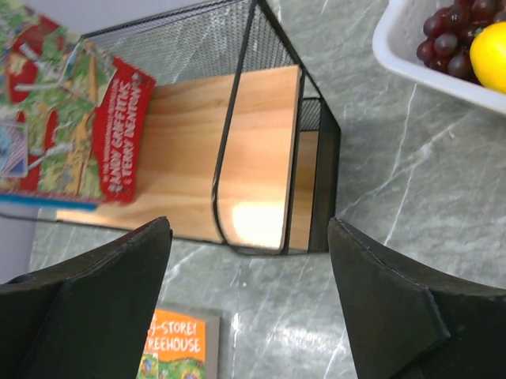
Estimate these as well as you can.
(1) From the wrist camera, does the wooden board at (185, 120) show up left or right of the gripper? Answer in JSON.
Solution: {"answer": "left"}
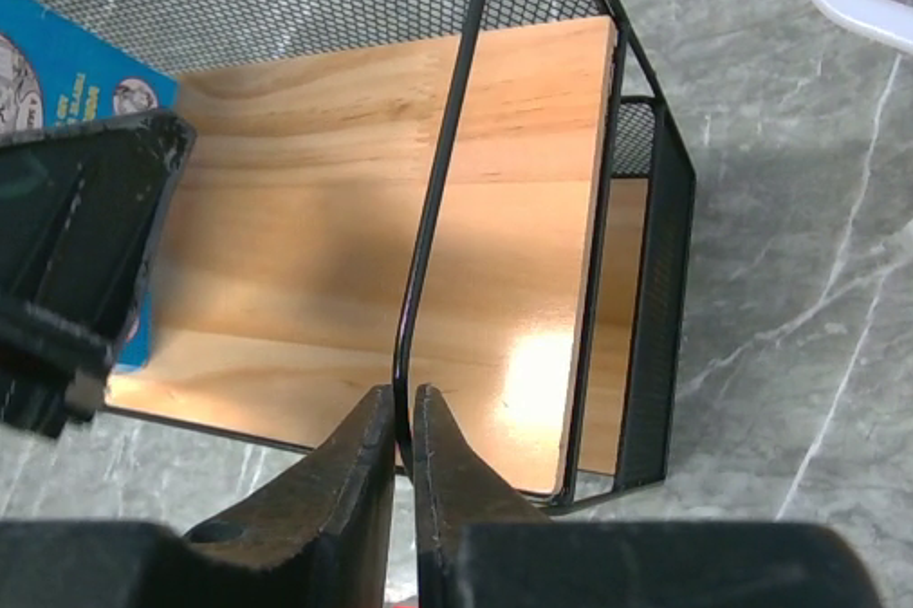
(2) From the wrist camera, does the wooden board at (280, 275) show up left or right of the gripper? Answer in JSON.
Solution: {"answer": "left"}
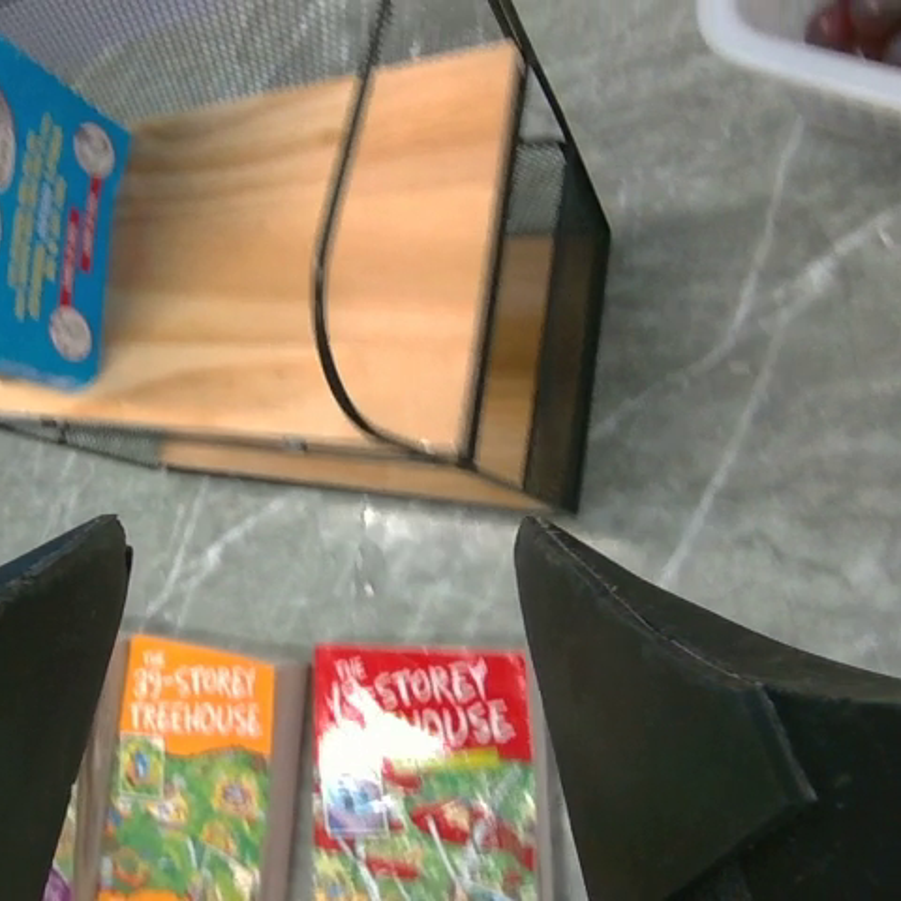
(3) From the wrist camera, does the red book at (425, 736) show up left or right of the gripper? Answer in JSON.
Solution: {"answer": "right"}
